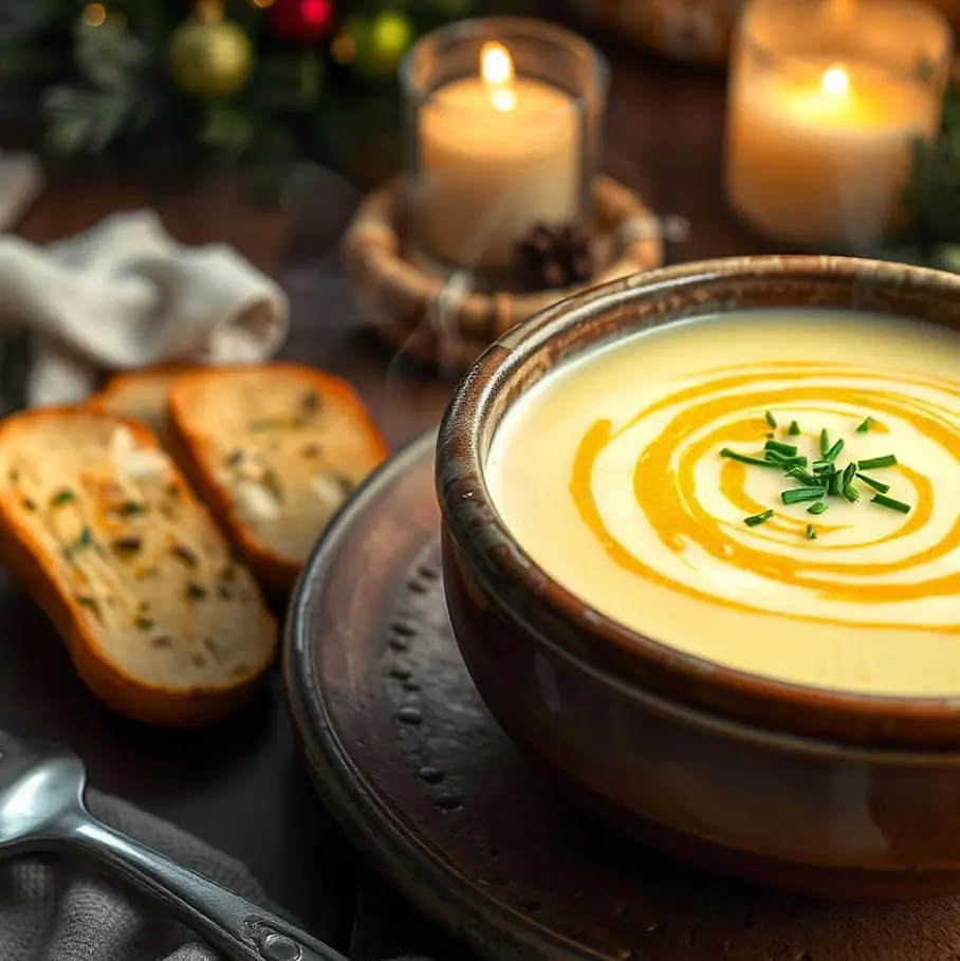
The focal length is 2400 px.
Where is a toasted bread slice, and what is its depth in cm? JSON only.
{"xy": [272, 457], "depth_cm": 80.2}
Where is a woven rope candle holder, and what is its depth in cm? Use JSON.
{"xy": [455, 297], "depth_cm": 86.2}
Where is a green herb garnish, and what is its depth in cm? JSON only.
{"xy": [817, 475], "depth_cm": 64.4}
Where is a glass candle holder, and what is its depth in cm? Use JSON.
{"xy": [498, 137], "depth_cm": 92.3}
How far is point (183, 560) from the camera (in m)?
0.755
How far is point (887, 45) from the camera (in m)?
0.979
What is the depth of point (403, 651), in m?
0.689
